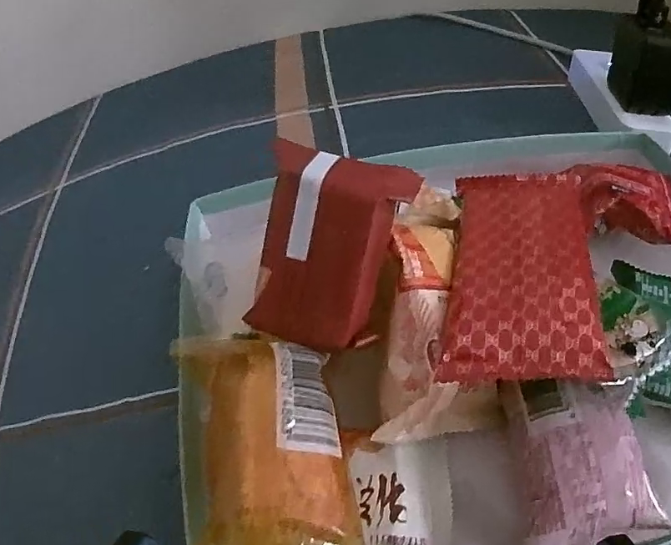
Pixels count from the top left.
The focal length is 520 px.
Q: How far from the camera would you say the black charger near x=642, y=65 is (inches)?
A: 10.7
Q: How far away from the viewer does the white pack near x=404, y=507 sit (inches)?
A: 6.8
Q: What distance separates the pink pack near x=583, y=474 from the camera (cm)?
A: 15.4
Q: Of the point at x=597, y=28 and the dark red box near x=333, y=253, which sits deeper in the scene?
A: point at x=597, y=28
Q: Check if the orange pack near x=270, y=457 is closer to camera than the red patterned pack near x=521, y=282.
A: yes
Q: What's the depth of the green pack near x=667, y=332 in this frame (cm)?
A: 17.0
